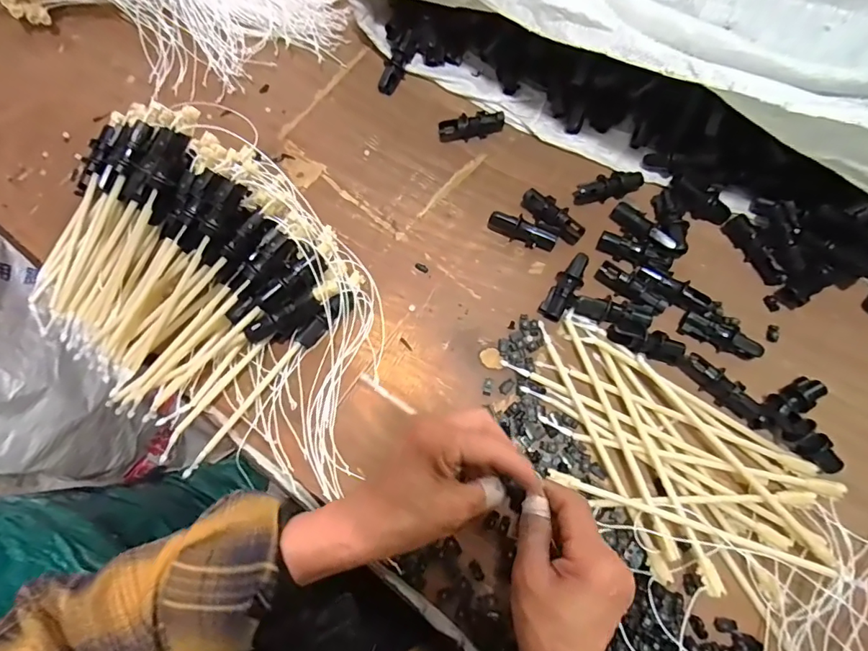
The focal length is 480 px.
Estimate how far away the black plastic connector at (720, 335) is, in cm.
42.3
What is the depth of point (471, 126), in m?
0.490
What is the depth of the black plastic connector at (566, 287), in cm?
44.5
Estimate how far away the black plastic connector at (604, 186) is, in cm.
47.2
